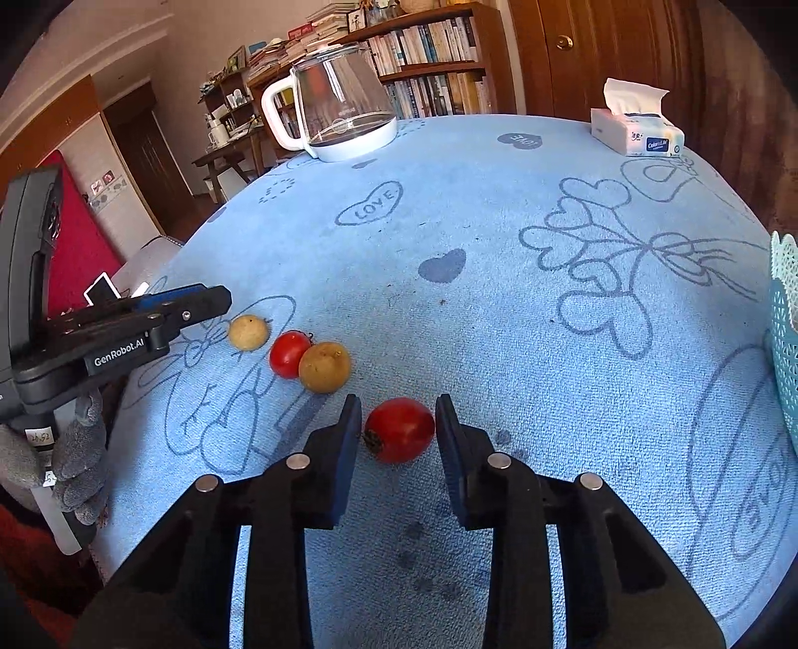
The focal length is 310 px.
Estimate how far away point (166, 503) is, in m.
0.127
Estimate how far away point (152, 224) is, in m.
2.561
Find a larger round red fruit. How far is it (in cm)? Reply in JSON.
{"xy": [399, 430], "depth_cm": 11.6}
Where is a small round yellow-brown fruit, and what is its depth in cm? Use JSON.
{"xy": [248, 332], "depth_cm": 19.0}
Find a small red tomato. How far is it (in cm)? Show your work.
Location: (290, 355)
Endpoints: (278, 375), (297, 330)
Span in pixels = sqrt((297 - 278)^2 + (375 - 330)^2) = 49 px
Physical span ≈ 2.8 cm
Distance from the camera = focal length * physical span / span in pixels = 310 * 2.8 / 49 = 17.7 cm
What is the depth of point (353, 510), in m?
0.114
